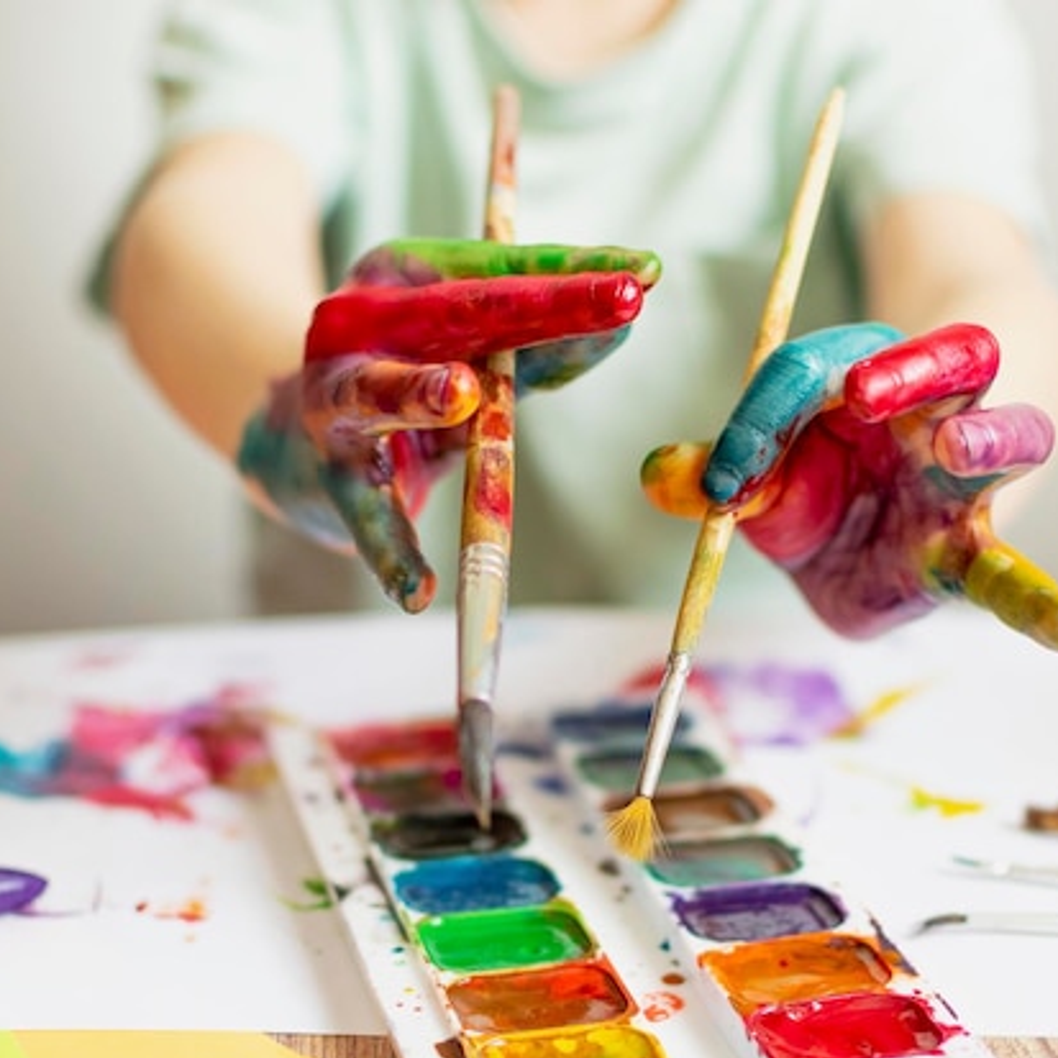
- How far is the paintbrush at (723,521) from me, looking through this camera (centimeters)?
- The camera is 55.7 cm from the paintbrush at (723,521).
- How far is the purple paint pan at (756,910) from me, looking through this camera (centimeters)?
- The camera is 57.1 cm from the purple paint pan at (756,910).
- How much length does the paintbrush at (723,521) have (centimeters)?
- That's around 15.4 cm.
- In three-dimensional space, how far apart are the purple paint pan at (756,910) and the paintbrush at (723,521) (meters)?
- Around 0.081 m.
